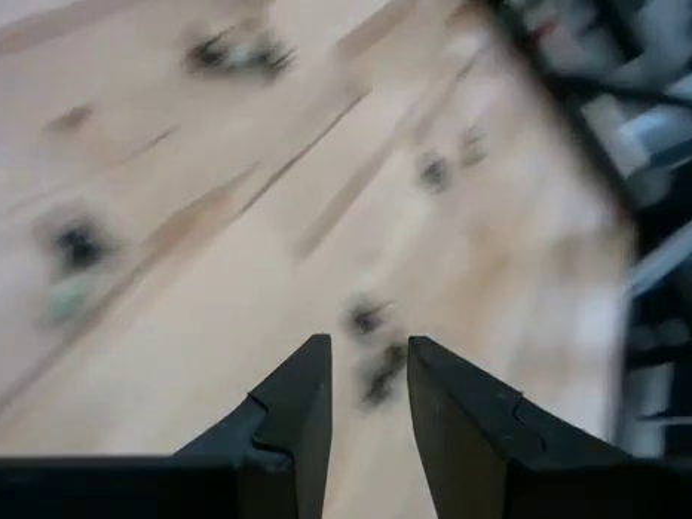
The depth of the black spider at <369, 318> is 0.290 metres.
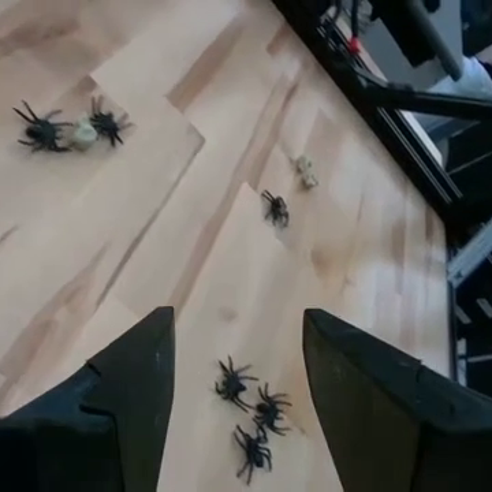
The depth of the pale trinket at <308, 170> is 0.417 metres.
